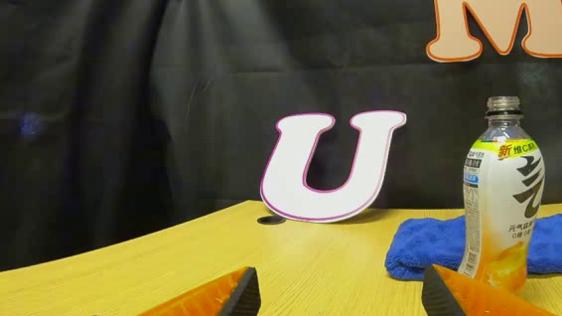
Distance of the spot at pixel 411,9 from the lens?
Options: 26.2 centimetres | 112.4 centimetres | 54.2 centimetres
54.2 centimetres
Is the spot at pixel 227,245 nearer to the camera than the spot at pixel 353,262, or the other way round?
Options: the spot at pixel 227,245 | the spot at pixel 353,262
the spot at pixel 353,262
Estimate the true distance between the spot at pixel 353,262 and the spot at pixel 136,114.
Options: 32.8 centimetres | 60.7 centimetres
60.7 centimetres
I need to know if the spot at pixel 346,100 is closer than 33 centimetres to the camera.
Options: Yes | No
No
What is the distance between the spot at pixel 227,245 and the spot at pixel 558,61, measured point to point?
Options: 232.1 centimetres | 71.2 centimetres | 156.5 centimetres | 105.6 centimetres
71.2 centimetres
